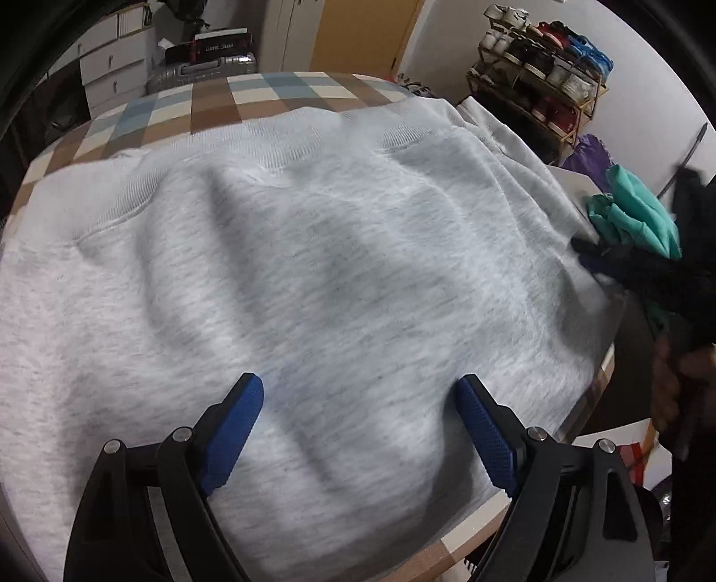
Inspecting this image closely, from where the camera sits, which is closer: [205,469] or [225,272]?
[205,469]

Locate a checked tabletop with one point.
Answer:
(215, 98)

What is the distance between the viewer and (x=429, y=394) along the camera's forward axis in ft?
0.385

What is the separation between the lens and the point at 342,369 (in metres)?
0.117

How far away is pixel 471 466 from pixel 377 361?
0.072 metres

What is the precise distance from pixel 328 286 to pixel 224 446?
0.271 feet

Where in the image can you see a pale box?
[577,178]

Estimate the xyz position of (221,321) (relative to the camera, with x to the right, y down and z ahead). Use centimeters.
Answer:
(-6.5, 0.9, 12.1)

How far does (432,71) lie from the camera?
129.9 centimetres

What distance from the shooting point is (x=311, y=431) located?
0.357 ft

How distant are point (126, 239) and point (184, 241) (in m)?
0.057

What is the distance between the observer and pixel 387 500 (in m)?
0.099

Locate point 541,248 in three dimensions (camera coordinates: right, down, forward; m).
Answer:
(0.155, -0.046, 0.193)

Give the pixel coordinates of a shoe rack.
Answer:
(537, 80)

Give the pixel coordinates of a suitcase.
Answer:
(201, 67)

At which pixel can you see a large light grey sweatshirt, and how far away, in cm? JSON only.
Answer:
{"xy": [313, 246], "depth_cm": 13.1}

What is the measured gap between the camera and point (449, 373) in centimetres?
12.4

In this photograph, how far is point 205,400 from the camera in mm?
105

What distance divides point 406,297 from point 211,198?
4.69 inches

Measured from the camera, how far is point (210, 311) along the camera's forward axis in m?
0.120

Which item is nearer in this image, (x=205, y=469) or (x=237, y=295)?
(x=205, y=469)

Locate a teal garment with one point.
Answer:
[635, 210]
